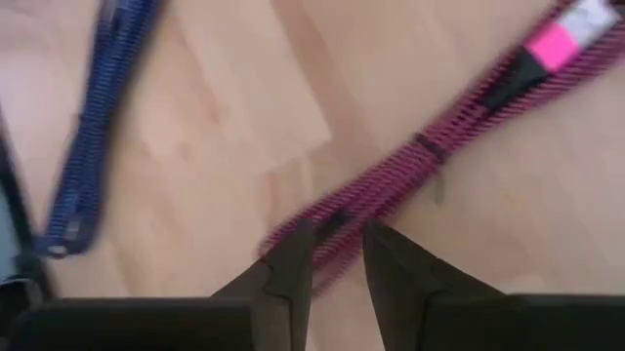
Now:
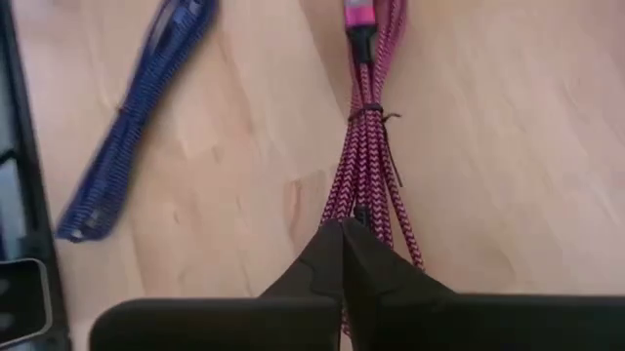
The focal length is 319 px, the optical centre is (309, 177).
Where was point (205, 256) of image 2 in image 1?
[187, 262]
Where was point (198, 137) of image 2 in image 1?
[165, 135]
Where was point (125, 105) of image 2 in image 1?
[84, 111]
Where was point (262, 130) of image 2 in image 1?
[229, 119]
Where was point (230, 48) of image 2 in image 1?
[186, 30]
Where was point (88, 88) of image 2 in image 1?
[51, 94]
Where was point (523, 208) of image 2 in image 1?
[534, 178]
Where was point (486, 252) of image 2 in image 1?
[492, 234]
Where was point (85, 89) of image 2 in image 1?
[48, 96]
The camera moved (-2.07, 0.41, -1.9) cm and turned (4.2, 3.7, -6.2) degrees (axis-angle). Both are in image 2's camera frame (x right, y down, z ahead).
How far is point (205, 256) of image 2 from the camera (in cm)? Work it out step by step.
In image 1: (187, 262)
Lens distortion: small
With the camera's turn undone = (187, 262) rotated by (-4.2, -3.7, 6.2) degrees = (150, 275)
Disparity in x = 150 - 205 = -55 px
Pixels from centre = 150 - 309 = -159 px
Depth = (focal length · move right - pixels from centre · move ahead) / disparity = (319 · (-2.07) - (-159) · (-1.9)) / (-55) = (-660.33 - 302.1) / (-55) = -962.43 / (-55) = 17.5 cm
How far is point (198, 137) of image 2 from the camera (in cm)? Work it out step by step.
In image 1: (165, 135)
Lens distortion: small
With the camera's turn undone = (165, 135) rotated by (-4.2, -3.7, 6.2) degrees = (145, 141)
Disparity in x = 145 - 198 = -53 px
Pixels from centre = 145 - 309 = -164 px
Depth = (focal length · move right - pixels from centre · move ahead) / disparity = (319 · (-2.07) - (-164) · (-1.9)) / (-53) = (-660.33 - 311.6) / (-53) = -971.93 / (-53) = 18.3 cm
